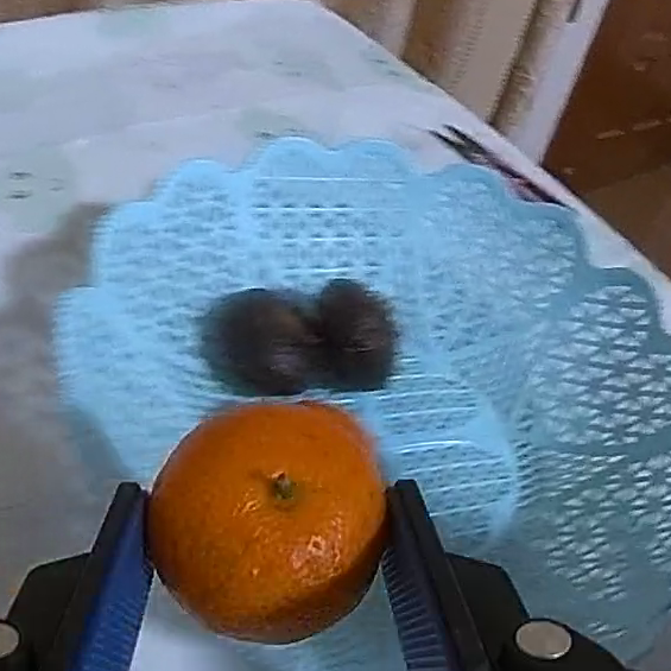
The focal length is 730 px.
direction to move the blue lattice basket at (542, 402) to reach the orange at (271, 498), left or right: left
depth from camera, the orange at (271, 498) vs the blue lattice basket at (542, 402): closer
